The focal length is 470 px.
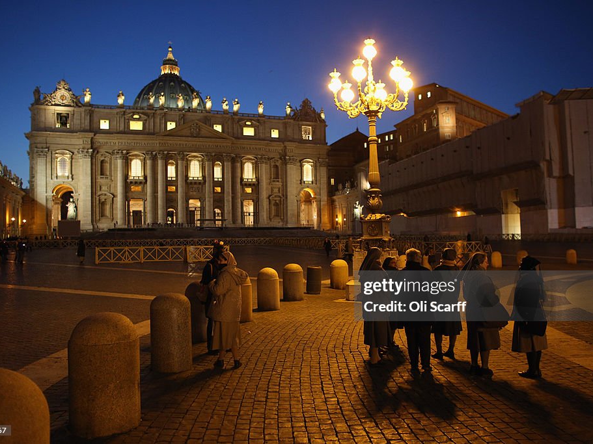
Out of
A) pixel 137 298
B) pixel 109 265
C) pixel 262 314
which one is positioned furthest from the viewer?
pixel 109 265

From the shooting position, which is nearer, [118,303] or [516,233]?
[118,303]

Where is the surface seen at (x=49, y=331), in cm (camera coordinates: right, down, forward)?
(-411, 182, 772)

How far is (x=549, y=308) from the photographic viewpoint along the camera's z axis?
9.39 m

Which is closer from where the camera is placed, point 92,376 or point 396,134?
point 92,376

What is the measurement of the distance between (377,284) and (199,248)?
21.3m

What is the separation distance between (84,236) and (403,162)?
39329mm

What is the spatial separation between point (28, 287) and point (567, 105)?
115 ft

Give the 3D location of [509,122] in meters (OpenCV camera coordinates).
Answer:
(17.37, -8.13, 38.57)

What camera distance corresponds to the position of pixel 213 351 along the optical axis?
21.6 feet

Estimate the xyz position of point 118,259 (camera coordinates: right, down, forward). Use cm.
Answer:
(-1076, 228, 2811)

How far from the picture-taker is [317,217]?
75.3m

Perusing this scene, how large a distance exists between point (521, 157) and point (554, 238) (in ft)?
24.4

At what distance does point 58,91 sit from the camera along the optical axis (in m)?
64.0

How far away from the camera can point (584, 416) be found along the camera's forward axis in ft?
13.9

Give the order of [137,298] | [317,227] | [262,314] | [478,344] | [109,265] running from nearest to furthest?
[478,344] → [262,314] → [137,298] → [109,265] → [317,227]

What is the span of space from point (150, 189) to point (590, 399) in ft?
218

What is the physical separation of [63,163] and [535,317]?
6880cm

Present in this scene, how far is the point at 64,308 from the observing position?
991 cm

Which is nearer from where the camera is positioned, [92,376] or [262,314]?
[92,376]

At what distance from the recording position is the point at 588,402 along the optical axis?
4585 millimetres

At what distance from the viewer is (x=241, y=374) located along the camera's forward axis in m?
5.54

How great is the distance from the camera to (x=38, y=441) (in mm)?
2693
